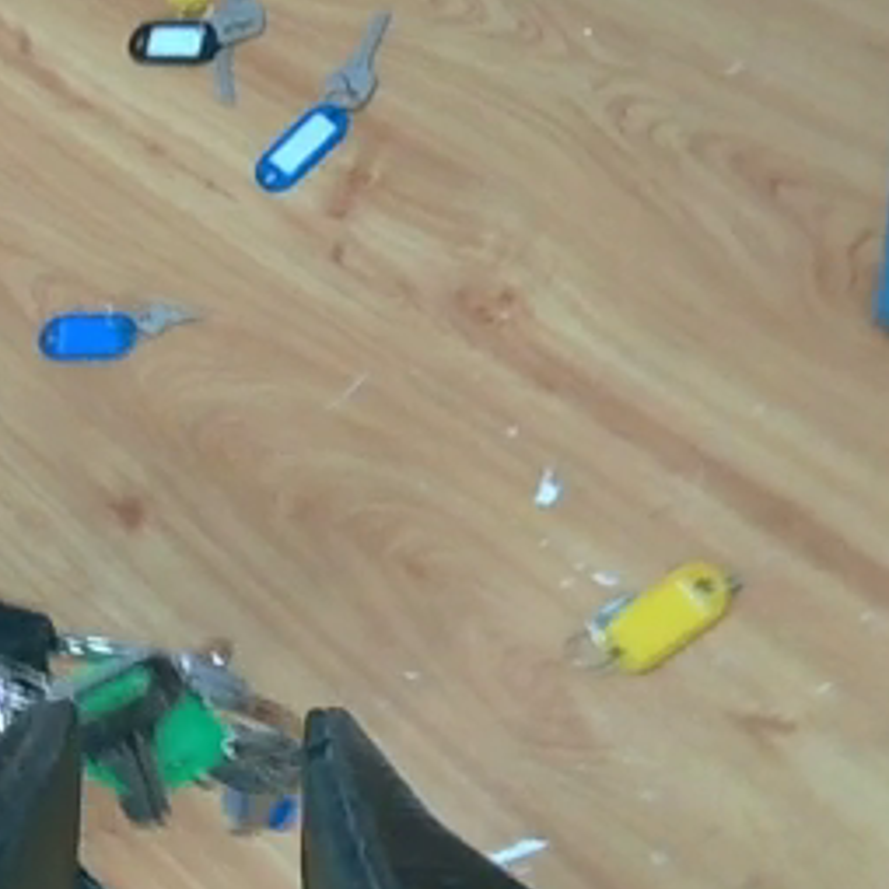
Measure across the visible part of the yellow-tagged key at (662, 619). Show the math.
Real span ≈ 5.8 cm
Edges: (587, 657), (737, 582)
Span in the image = √((737 - 587)² + (657 - 582)²) = 168 px
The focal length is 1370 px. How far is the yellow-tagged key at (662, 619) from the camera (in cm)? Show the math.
Distance from the camera = focal length · real span / span in the image = 1370 · 5.8 / 168 = 47.3 cm
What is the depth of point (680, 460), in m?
0.50
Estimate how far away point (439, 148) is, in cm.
58.2
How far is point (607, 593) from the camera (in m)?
0.50
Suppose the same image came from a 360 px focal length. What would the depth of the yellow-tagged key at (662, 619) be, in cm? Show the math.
Distance from the camera = focal length · real span / span in the image = 360 · 5.8 / 168 = 12.4 cm
